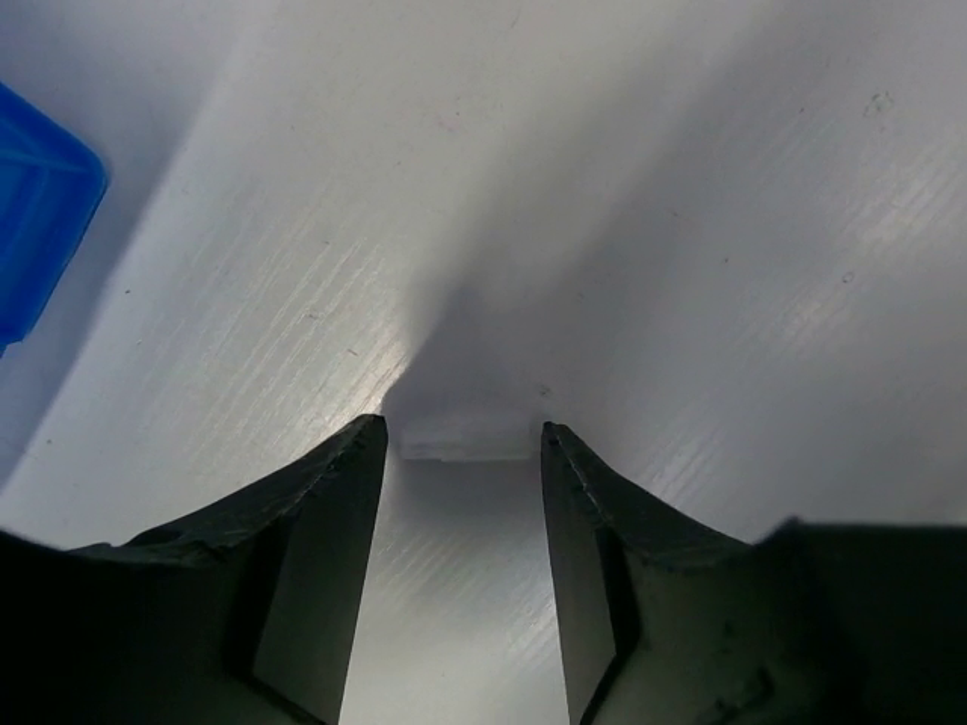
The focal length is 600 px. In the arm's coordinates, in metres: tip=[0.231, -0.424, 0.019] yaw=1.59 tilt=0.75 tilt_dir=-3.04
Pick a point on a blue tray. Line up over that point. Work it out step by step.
Blue tray: at (52, 177)
Where the gripper would land: (461, 430)
Error right in the picture ≈ -0.095 m
Error up in the picture ≈ 0.062 m
Picture right, in the arm's axes = (cos(yaw), sin(yaw)) = (cos(1.59), sin(1.59)) = (-0.019, 1.000)
Picture up, in the arm's axes = (-sin(yaw), cos(yaw)) = (-1.000, -0.019)
Move = error right × picture right + error up × picture up = -0.095 × (-0.019, 1.000) + 0.062 × (-1.000, -0.019) = (-0.060, -0.096) m
Goal = tip + move = (0.231, -0.424) + (-0.060, -0.096) = (0.171, -0.520) m
Length of the move = √((-0.060)² + (-0.096)²) = 0.113 m
Lined up before moving (within 0.02 m)? 0.113 ≥ 0.02, so no
